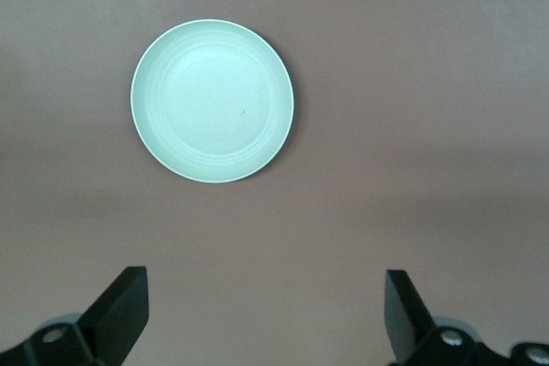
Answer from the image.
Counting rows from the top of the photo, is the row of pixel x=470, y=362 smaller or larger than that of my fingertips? larger
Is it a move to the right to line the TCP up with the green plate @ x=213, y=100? no
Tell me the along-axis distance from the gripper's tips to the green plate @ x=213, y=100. 419 millimeters
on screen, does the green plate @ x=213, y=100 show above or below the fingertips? above
